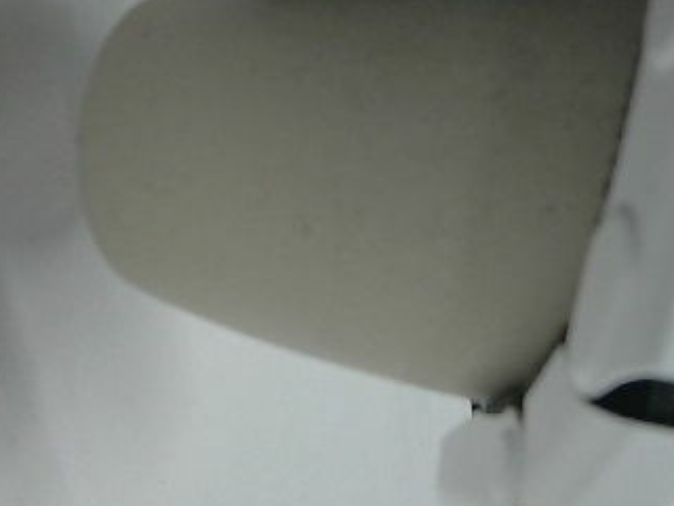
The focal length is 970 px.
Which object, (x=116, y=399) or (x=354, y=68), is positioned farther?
(x=116, y=399)

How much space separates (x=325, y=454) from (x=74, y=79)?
0.191 meters

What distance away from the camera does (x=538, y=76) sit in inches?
4.08

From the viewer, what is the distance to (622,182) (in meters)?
0.085

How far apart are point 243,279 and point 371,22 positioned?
0.124 feet

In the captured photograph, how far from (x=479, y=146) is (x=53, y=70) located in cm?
11.1

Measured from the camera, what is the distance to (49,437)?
19.2cm

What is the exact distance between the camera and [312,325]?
0.419 feet

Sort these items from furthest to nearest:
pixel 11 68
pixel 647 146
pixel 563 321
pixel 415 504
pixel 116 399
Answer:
pixel 415 504 > pixel 116 399 > pixel 11 68 > pixel 563 321 > pixel 647 146

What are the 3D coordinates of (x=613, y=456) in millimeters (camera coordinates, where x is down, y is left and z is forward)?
(19, -26, 92)

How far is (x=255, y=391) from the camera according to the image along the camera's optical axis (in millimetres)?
288

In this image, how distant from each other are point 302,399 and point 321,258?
0.210 metres

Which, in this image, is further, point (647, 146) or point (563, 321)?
point (563, 321)

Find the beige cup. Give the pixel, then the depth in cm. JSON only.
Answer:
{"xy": [348, 197], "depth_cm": 11.6}

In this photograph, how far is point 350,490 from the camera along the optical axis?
1.236 ft

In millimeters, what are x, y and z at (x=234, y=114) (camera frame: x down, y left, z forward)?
(-18, 13, 127)

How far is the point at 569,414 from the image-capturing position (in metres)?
0.094

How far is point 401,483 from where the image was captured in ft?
1.483
